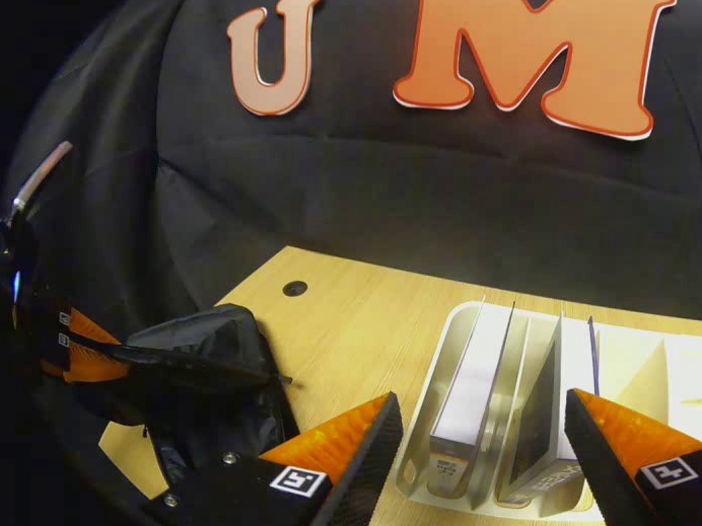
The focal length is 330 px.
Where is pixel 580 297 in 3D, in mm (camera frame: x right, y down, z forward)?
(430, 78, 504)

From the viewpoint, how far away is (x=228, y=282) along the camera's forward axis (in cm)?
97.9

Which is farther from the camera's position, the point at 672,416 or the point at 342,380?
the point at 342,380

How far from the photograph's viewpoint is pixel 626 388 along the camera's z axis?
0.273 m

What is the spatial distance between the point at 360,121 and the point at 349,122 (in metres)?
0.022

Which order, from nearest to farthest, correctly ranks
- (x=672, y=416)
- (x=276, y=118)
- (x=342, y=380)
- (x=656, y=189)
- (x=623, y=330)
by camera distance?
(x=672, y=416) → (x=623, y=330) → (x=656, y=189) → (x=342, y=380) → (x=276, y=118)

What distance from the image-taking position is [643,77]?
20.9cm

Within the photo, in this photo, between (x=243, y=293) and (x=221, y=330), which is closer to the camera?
(x=221, y=330)

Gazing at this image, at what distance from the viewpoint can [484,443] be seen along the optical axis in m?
0.328

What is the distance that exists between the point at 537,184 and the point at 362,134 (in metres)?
0.295

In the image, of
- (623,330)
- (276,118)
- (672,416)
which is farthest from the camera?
(276,118)

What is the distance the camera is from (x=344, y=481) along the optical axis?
0.080 metres

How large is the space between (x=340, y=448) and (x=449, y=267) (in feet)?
1.838

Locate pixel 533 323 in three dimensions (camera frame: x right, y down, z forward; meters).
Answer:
(0.191, 0.077, 0.304)

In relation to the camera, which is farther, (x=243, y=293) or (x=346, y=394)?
(x=243, y=293)

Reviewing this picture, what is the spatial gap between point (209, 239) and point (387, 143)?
70.1cm

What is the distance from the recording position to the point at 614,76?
0.770ft

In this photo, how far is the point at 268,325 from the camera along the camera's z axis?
0.618 metres

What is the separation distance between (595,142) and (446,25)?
274 mm

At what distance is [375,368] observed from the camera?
48.9 centimetres

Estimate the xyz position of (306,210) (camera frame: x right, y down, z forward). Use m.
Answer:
(-0.101, -0.127, 0.705)

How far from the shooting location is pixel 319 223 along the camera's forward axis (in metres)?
0.717

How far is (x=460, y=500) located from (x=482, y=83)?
59.0 centimetres
